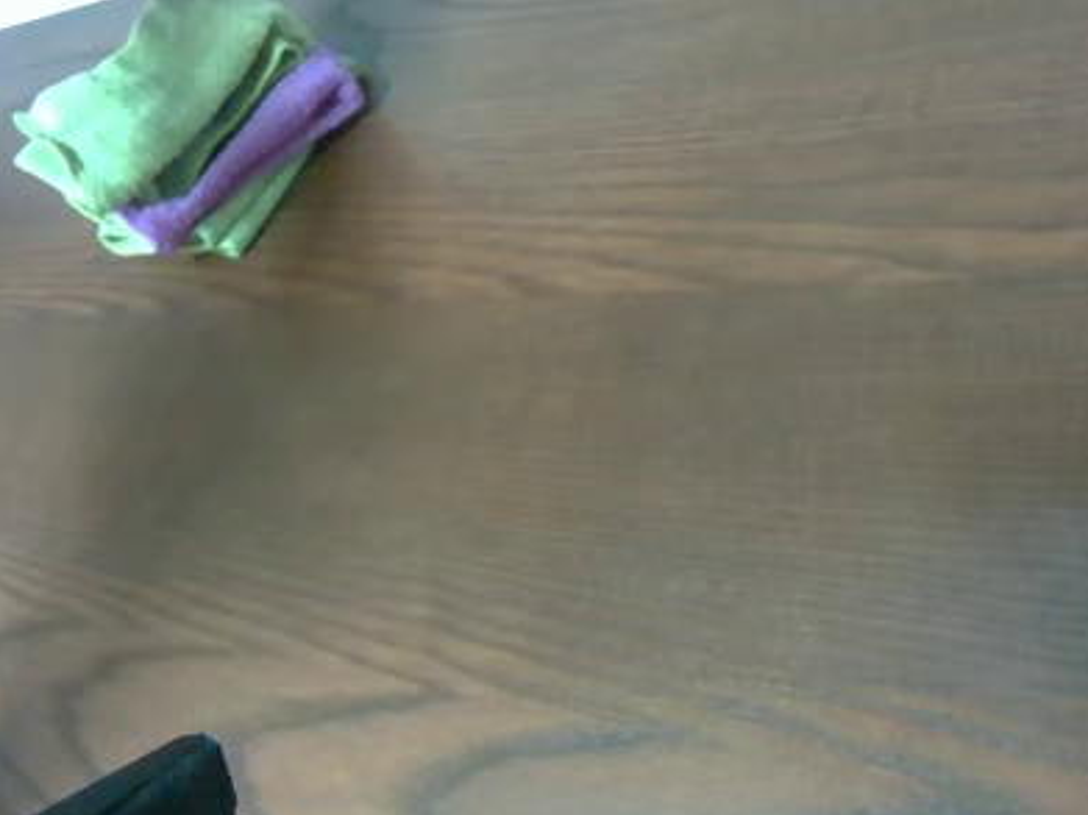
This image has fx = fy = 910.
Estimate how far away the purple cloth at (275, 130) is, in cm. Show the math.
Real span ≈ 14.7 cm
Opposite edges: (145, 235), (351, 70)
Apparent span = √((351 − 145)² + (235 − 70)²) = 264 px
Depth = focal length × real span ÷ apparent span = 910 × 14.7 ÷ 264 = 50.7 cm
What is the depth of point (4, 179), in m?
0.698
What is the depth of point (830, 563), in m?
0.298
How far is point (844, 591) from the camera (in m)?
0.292
